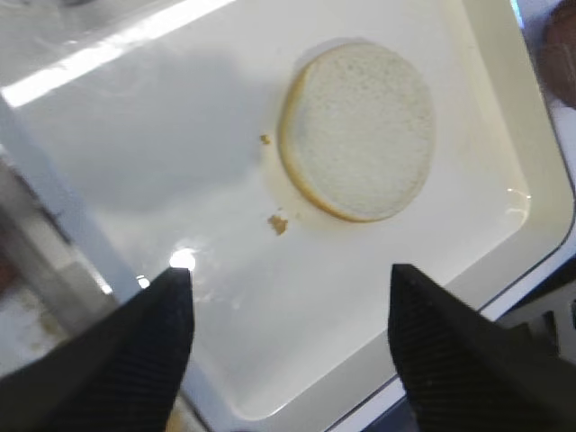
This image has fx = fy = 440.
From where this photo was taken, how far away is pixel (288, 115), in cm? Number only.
22.2
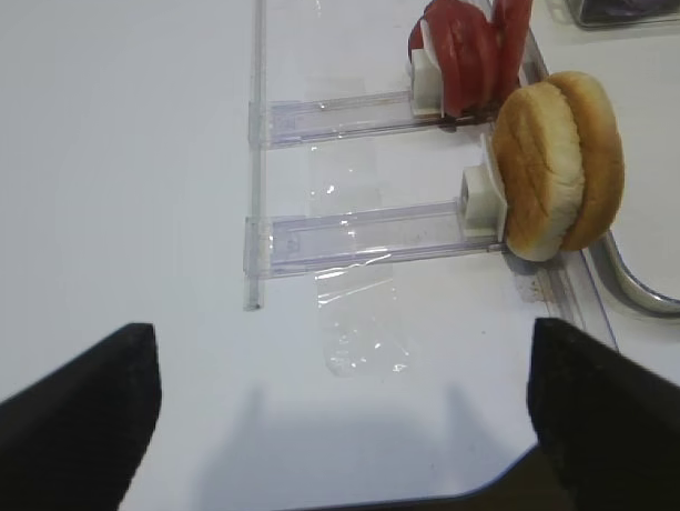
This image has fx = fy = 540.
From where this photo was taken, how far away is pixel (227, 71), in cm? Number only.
41.5
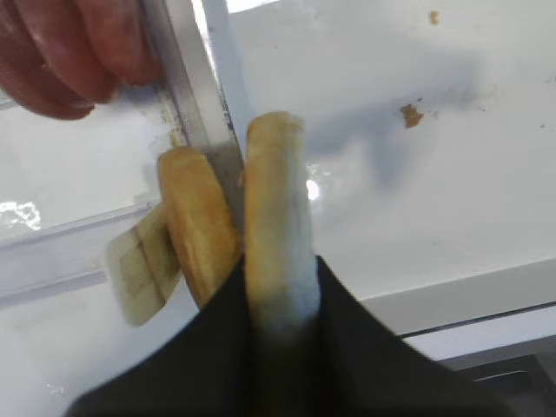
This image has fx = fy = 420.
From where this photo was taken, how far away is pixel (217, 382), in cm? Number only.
6.0
